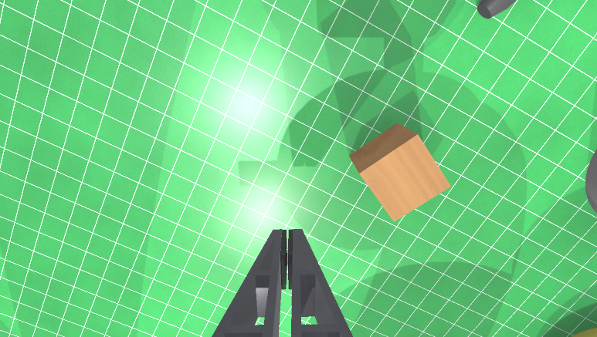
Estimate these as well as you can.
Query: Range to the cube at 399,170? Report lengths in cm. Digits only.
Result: 14.0
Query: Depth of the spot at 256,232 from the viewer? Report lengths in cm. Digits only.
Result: 18.2
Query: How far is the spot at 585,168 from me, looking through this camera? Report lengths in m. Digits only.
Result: 0.171
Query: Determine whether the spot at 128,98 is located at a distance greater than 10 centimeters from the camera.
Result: yes
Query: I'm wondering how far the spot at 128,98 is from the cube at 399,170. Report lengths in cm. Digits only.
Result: 13.6
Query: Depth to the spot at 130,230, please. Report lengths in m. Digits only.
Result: 0.182
